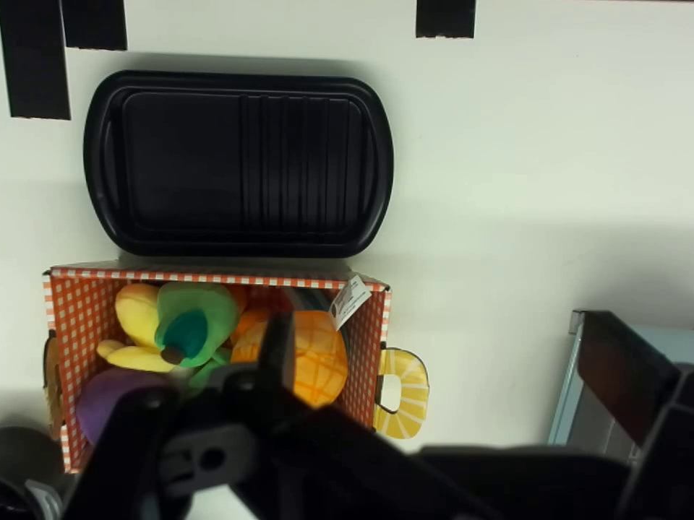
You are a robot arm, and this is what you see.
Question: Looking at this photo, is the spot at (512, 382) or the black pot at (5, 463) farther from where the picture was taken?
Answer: the spot at (512, 382)

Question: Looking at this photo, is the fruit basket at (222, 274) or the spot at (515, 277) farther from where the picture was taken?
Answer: the spot at (515, 277)

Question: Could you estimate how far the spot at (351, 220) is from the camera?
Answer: 49 centimeters

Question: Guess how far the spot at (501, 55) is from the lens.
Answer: 46 centimeters

